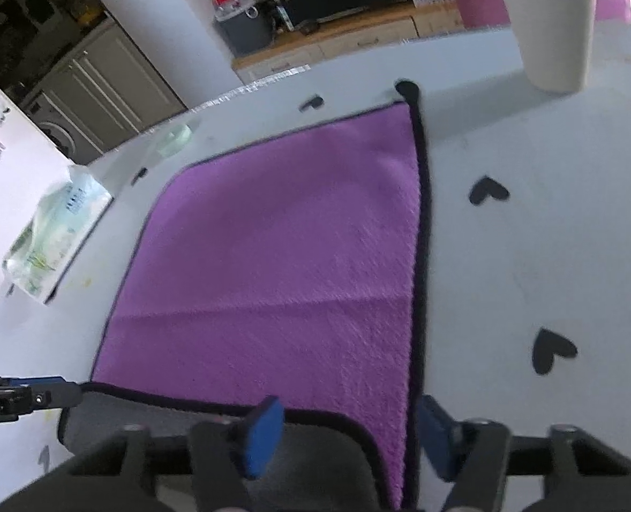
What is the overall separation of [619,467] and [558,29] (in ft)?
0.95

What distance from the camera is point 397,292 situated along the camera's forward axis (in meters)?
0.23

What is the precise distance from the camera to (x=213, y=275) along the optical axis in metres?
0.31

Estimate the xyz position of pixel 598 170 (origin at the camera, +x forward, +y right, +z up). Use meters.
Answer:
(0.216, 0.188, 0.065)

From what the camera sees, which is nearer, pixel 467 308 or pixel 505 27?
pixel 467 308

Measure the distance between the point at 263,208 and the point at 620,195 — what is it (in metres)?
0.27

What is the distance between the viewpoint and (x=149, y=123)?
8.107 feet

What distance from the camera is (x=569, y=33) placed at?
0.708 ft

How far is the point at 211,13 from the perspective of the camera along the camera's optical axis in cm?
187.1

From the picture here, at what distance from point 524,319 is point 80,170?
0.55m

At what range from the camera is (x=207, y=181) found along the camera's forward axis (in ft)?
1.29

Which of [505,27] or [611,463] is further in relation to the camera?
[505,27]

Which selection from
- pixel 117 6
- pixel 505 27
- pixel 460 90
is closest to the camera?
pixel 460 90

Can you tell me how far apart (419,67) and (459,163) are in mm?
157

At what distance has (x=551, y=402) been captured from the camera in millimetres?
160

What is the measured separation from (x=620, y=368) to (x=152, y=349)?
0.32 m

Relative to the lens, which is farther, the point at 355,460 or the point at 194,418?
the point at 194,418

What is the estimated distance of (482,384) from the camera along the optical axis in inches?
7.14

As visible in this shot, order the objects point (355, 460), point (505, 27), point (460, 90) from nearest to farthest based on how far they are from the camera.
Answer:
1. point (355, 460)
2. point (460, 90)
3. point (505, 27)

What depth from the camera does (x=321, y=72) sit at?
1.435 ft

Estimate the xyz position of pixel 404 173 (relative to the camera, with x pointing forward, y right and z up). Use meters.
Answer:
(0.280, 0.063, 0.061)

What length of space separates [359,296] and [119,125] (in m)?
2.85

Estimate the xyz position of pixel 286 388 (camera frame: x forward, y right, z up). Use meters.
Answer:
(0.226, -0.018, -0.077)
